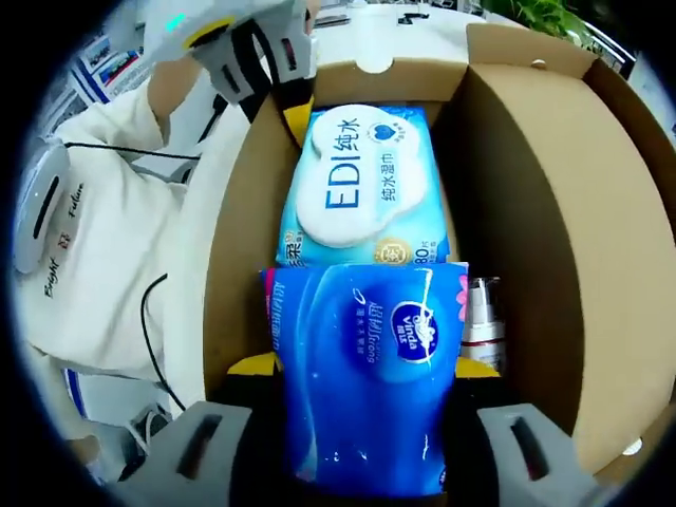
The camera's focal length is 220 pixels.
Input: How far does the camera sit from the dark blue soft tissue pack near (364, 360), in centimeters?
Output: About 7.4 centimeters
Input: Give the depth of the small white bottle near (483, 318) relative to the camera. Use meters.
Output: About 0.114 meters
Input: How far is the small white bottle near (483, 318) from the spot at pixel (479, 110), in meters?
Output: About 0.144 meters
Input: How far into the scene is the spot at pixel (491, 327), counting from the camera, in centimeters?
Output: About 11.0 centimeters
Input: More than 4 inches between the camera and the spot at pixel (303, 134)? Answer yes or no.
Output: Yes
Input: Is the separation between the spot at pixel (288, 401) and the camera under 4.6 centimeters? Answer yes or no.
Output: No
